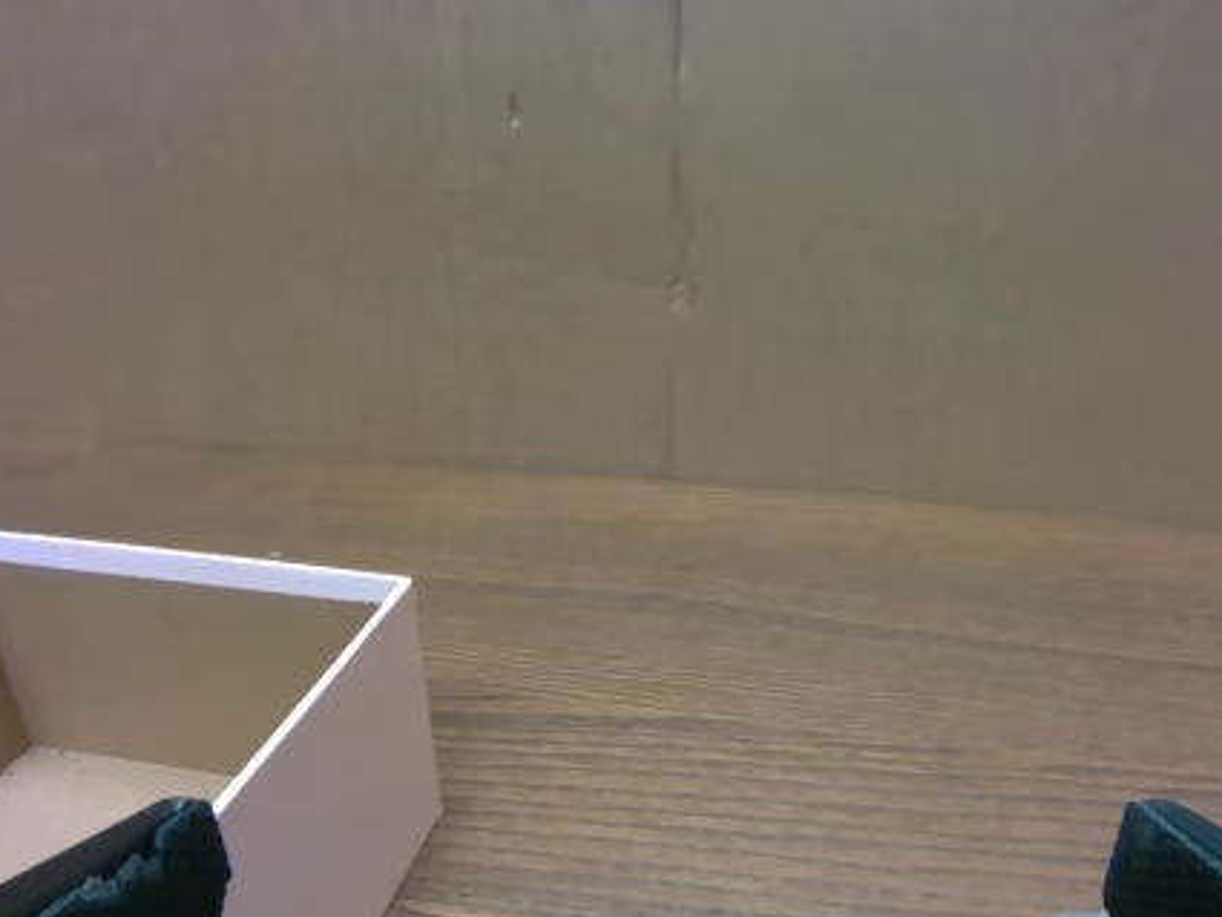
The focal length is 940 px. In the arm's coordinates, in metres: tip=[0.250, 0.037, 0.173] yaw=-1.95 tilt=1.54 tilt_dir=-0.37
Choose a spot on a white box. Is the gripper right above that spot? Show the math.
White box: pixel (33, 679)
Spot straight below the gripper: below the picture
Error right in the picture ≈ -0.253 m
Error up in the picture ≈ 0.234 m
Picture right, in the arm's axes = (cos(yaw), sin(yaw)) = (cos(-1.95), sin(-1.95)) = (-0.370, -0.929)
Picture up, in the arm's axes = (-sin(yaw), cos(yaw)) = (0.929, -0.370)
Move = error right · picture right + error up · picture up = -0.253 · (-0.370, -0.929) + 0.234 · (0.929, -0.370) = (0.311, 0.148) m
Goal = tip + move = (0.250, 0.037) + (0.311, 0.148) = (0.561, 0.185) m
Distance to move = √(0.311² + 0.148²) = 0.344 m
Lined up (within 0.02 m)? 0.344 ≥ 0.02, so no
